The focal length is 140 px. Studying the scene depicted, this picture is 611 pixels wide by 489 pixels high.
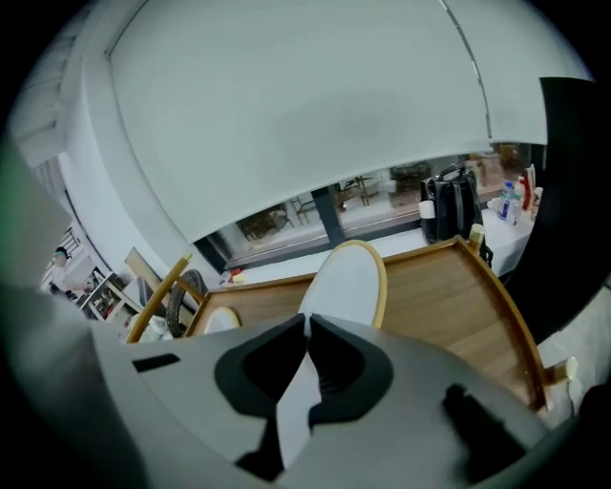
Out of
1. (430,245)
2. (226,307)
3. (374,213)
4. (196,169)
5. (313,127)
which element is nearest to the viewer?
(430,245)

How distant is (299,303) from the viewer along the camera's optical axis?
260 millimetres

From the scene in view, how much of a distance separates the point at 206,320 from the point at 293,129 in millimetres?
651

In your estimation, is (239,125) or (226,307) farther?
(239,125)

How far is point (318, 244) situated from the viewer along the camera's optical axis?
83.5 cm

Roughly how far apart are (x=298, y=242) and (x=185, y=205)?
0.71 meters

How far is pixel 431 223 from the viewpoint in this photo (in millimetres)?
490

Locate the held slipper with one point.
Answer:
(348, 282)

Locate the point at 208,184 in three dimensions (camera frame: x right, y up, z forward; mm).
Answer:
(-463, 274, 560)

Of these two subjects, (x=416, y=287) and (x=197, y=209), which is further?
(x=197, y=209)

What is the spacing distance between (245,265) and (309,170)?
0.81 metres

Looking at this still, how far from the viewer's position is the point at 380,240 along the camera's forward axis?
2.360ft

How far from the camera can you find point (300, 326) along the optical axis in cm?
9.8

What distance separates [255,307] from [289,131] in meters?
0.55

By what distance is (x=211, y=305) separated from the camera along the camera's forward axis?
35.4 cm

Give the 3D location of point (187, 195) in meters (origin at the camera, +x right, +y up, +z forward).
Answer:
(-0.631, 0.253, 0.599)

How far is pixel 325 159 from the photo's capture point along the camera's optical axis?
468 millimetres

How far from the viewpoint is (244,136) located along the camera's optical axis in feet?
1.43
